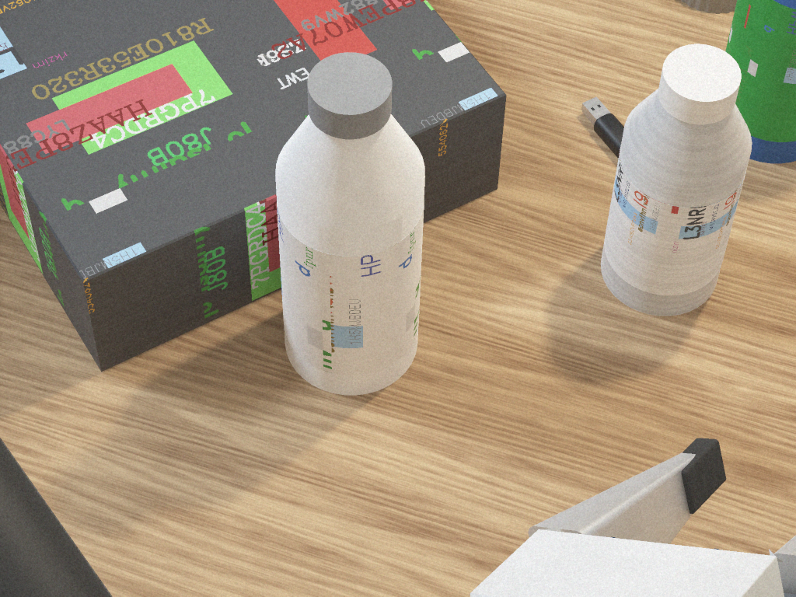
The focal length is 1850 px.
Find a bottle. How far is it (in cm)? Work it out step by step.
Location: (350, 232)
Edge pixels: (277, 223), (422, 223)
Size in the image = 422 - 277 = 145 px
Physical size ≈ 5.5 cm
Depth = focal length × physical size / size in the image = 1850 × 5.5 / 145 = 70.2 cm
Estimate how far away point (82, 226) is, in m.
0.733
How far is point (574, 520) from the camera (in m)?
0.564
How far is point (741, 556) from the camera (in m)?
0.505
